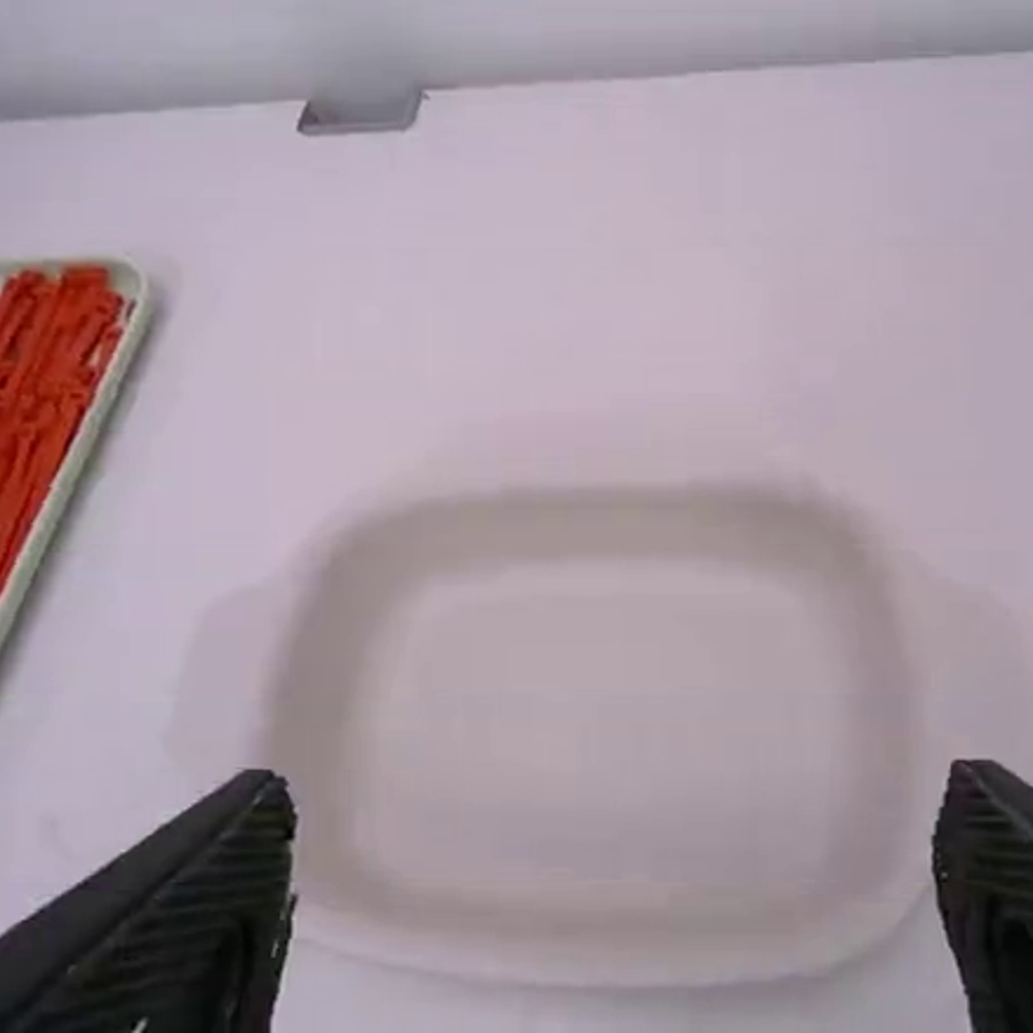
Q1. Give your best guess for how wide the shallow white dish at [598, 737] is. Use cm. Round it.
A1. 19 centimetres

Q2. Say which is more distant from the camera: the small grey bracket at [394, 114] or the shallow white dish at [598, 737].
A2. The small grey bracket

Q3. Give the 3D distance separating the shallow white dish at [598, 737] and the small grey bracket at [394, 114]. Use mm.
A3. 352 millimetres

